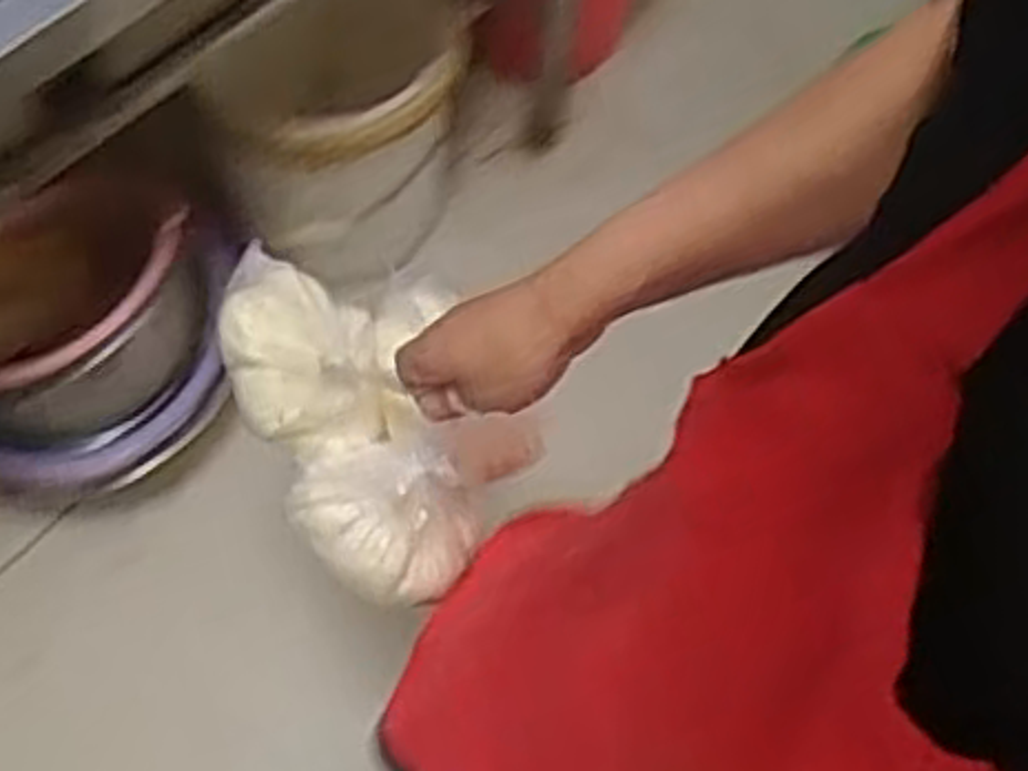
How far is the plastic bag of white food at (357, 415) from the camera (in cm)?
88.9
